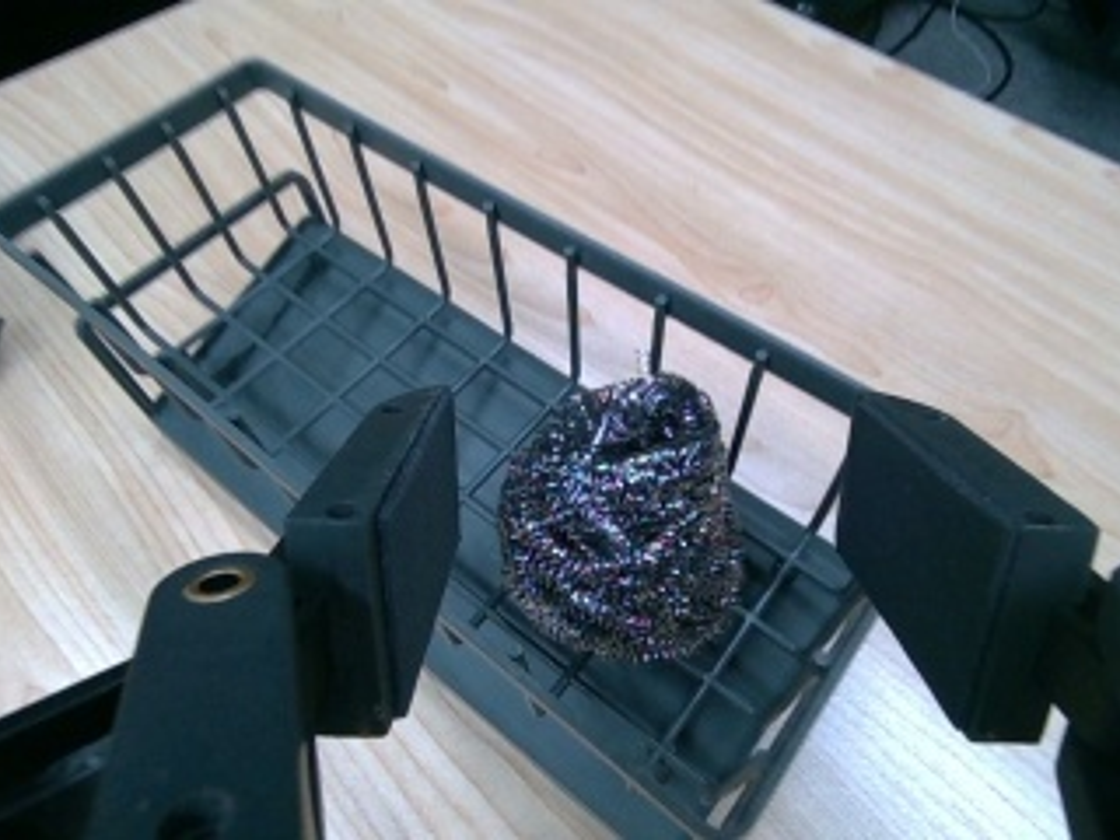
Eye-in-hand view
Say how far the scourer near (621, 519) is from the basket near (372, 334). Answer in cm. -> 14.5 cm
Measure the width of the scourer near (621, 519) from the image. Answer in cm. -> 4.8 cm
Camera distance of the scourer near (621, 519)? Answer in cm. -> 15.0 cm
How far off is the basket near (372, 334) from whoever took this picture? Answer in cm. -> 26.1 cm
